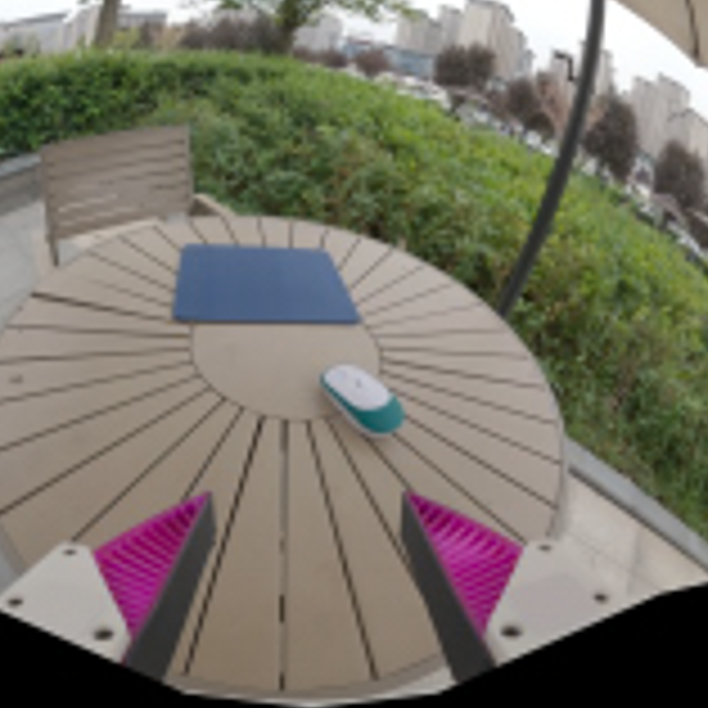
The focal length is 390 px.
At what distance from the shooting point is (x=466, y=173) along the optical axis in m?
1.891

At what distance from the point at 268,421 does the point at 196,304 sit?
211mm

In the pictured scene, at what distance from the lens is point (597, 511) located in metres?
1.321

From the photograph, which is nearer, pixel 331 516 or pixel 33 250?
pixel 331 516

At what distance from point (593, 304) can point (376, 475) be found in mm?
1667

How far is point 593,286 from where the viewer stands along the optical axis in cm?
156.4

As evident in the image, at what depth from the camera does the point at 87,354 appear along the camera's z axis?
37.6cm

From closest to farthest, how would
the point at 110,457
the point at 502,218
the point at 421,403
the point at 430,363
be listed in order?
the point at 110,457 → the point at 421,403 → the point at 430,363 → the point at 502,218

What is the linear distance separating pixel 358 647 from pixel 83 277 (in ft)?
1.887

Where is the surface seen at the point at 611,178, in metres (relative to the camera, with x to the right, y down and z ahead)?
(1.687, -1.099, 1.920)

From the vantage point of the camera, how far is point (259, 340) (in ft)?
1.552

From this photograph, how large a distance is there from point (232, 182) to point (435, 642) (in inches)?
99.26

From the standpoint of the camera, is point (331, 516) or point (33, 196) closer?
point (331, 516)

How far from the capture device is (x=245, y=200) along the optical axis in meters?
2.280

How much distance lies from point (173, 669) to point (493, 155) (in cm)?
301.4

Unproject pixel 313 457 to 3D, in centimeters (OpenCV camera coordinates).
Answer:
(-3.8, 10.0, 37.0)

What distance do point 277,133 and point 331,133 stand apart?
18.25 inches

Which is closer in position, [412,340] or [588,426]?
[412,340]

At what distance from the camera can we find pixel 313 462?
1.200 ft

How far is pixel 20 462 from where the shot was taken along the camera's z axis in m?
0.252

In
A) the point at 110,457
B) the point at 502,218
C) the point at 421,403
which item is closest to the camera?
the point at 110,457

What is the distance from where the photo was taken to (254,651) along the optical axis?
0.714 feet

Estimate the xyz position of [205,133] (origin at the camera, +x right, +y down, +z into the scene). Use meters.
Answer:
(-0.934, -1.450, 2.151)
